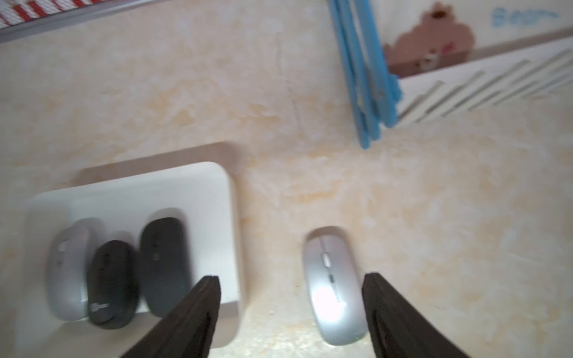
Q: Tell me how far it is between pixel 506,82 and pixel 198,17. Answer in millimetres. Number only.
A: 406
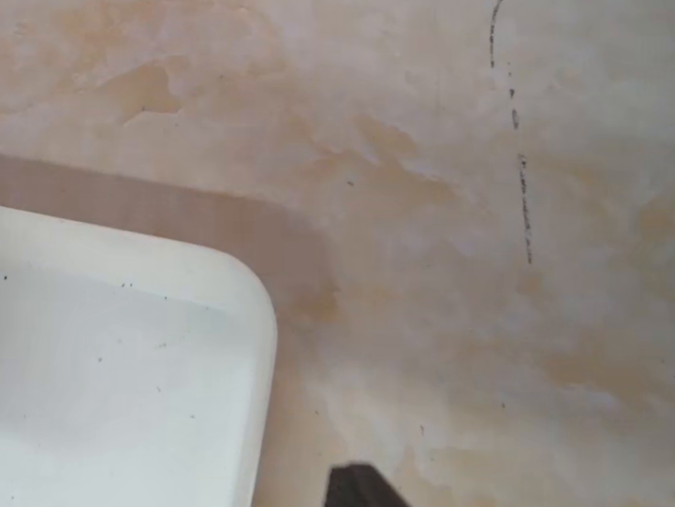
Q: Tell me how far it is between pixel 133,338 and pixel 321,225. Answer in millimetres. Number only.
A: 90
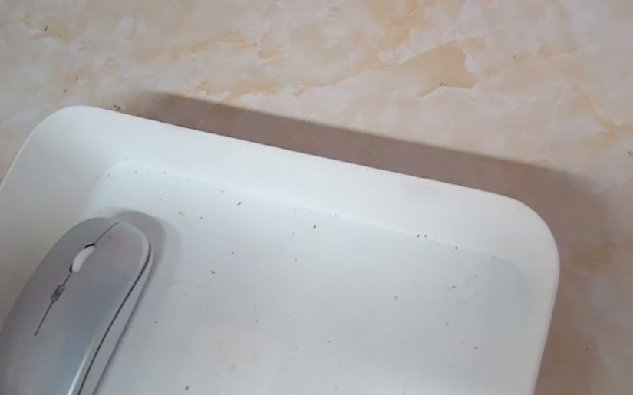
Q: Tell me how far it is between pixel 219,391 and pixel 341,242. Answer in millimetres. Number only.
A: 86
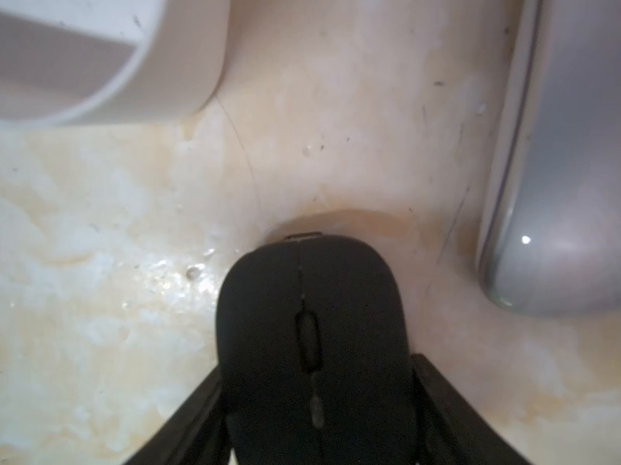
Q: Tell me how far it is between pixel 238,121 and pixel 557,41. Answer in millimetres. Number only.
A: 84
